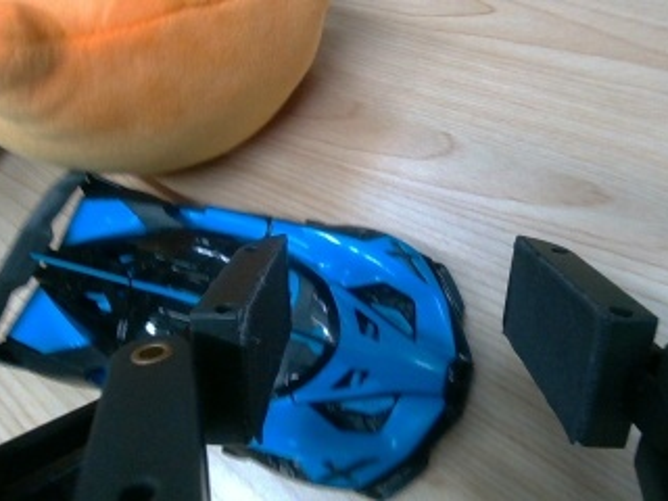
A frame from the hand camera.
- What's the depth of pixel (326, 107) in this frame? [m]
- About 0.182 meters.
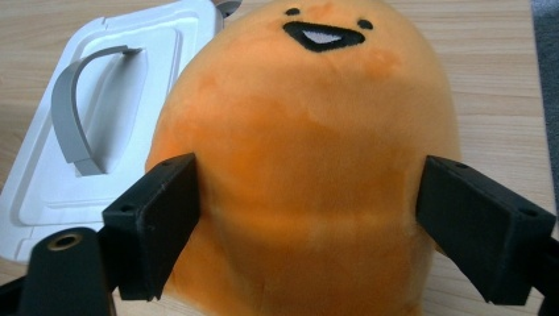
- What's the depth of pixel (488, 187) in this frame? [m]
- About 0.071 meters.
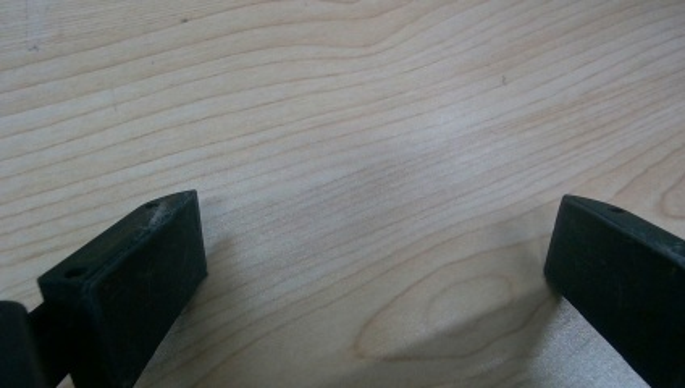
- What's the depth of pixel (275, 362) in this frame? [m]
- About 0.087 meters.
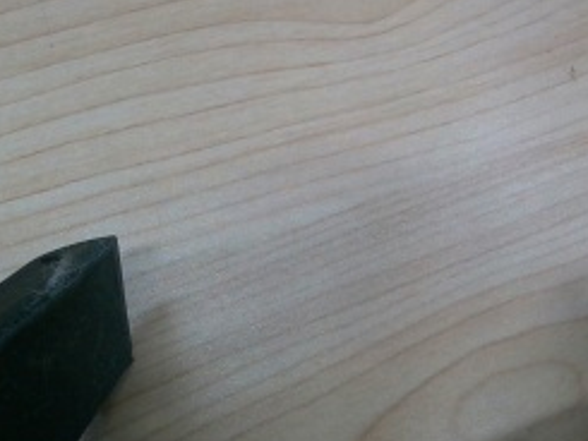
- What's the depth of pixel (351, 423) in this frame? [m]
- About 0.089 meters.
